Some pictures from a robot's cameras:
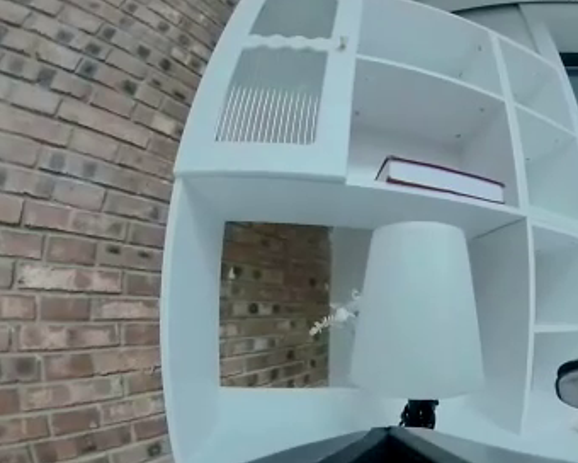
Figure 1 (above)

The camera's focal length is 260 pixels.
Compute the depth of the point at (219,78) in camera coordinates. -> 0.511 m
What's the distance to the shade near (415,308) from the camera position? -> 0.199 m
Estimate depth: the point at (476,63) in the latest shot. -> 0.617 m
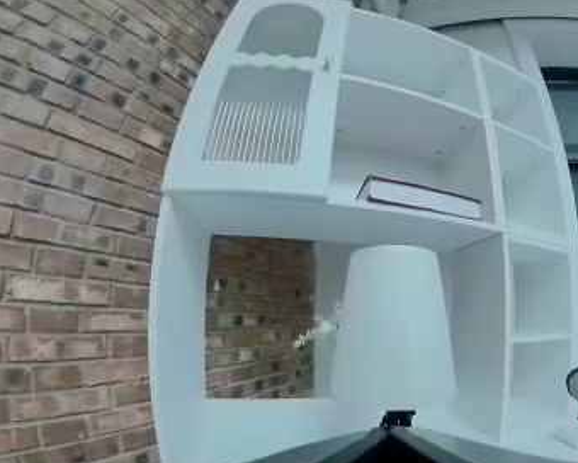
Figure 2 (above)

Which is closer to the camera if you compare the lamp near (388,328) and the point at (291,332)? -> the lamp near (388,328)
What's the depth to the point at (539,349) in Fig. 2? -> 0.442 m
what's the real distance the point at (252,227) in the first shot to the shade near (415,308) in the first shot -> 0.735 m
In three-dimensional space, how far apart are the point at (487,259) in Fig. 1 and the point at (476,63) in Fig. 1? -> 0.619 m
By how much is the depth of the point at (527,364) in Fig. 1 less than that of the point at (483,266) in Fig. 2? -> 0.178 m
